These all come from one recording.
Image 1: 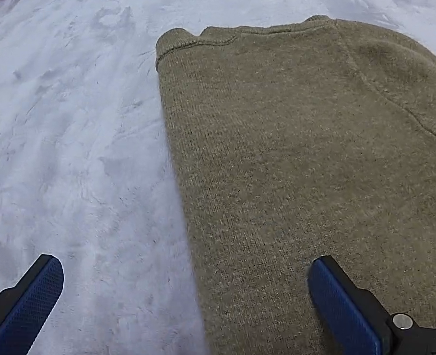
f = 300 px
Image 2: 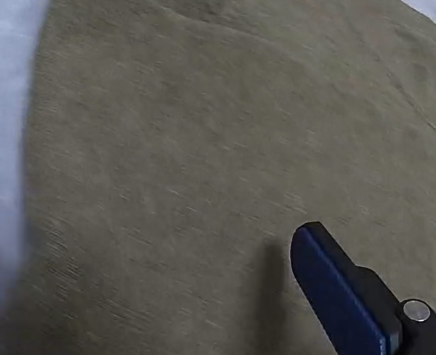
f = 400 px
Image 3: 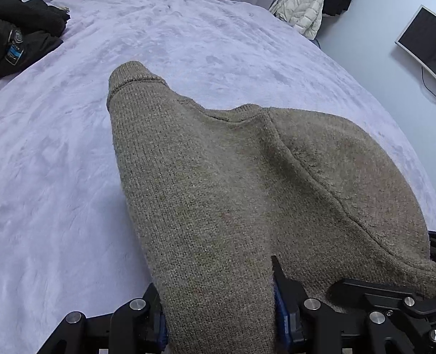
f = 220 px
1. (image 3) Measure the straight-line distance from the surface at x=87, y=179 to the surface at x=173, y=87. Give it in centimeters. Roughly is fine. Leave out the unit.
22
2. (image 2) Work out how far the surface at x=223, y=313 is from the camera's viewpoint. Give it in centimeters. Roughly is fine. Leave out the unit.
13
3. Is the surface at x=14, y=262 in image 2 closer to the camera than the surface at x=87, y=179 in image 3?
Yes
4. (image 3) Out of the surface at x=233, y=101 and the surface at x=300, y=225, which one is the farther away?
surface at x=233, y=101
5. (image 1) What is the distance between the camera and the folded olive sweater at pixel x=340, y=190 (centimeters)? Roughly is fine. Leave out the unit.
14
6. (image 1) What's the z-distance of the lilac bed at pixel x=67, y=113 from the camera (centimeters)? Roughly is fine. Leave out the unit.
23
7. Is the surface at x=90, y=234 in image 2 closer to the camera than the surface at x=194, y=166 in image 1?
Yes
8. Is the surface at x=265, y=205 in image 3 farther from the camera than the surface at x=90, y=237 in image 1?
No
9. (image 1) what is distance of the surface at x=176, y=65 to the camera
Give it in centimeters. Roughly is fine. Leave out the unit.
20
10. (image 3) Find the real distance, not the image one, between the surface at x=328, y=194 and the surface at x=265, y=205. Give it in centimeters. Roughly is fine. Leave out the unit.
5
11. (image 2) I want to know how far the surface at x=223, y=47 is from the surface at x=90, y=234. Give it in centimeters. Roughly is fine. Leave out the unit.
9
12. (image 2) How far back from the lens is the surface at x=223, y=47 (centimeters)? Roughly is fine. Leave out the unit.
16
